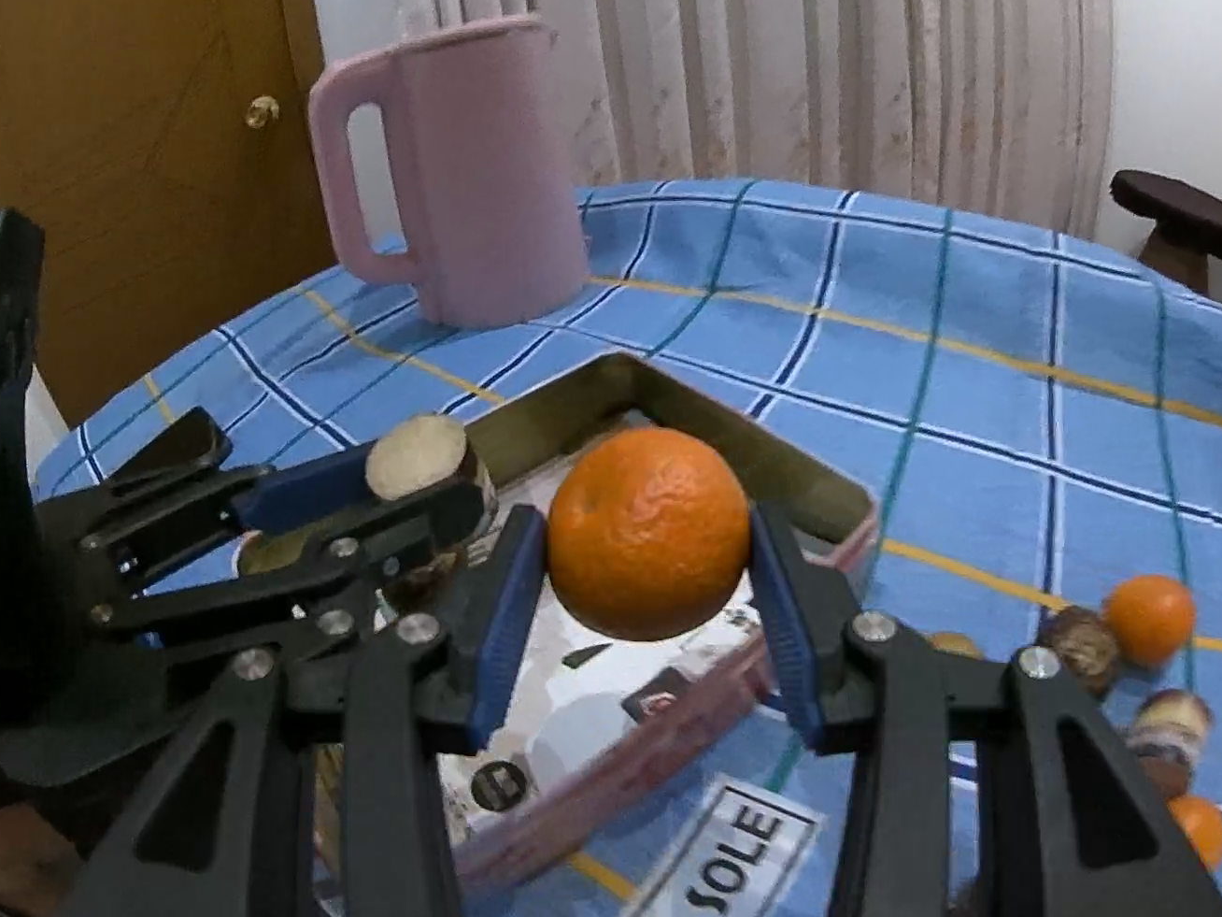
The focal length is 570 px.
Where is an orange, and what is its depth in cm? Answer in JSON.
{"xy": [648, 543], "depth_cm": 10.1}
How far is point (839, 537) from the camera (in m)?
0.196
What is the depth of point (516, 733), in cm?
15.8
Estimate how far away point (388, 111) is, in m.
0.326
